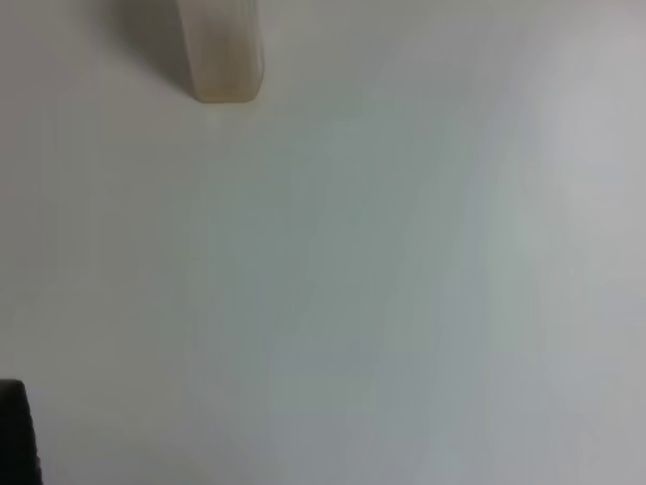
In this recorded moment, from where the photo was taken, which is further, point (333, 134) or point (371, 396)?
point (333, 134)

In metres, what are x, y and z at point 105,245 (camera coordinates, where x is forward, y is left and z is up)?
(0.430, 0.117, -0.002)

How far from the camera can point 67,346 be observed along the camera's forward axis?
0.39 meters

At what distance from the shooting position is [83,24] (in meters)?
0.55

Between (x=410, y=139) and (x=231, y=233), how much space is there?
0.428 ft

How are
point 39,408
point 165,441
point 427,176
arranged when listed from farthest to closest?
point 427,176 → point 165,441 → point 39,408

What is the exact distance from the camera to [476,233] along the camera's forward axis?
17.42 inches

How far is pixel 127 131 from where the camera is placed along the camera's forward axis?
485mm

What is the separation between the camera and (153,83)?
1.678 ft

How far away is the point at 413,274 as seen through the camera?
1.391ft

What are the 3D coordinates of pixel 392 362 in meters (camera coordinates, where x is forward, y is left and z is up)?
(0.391, -0.035, -0.060)

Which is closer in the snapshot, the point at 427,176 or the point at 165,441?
the point at 165,441

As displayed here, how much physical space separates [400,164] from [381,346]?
0.419ft

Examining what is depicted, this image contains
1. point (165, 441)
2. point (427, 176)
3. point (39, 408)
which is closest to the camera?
point (39, 408)

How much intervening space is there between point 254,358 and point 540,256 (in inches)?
6.59

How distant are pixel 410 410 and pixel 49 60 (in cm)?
32.8

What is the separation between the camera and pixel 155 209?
44.8 centimetres

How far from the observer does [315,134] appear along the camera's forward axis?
48.8 cm

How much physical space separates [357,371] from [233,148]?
0.17m

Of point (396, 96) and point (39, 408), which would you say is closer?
point (39, 408)

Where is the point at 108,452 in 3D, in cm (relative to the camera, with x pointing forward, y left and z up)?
(35.9, 9.6, -9.4)

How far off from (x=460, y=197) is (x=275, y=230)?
11.0cm

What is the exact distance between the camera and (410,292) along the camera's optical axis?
0.42 metres
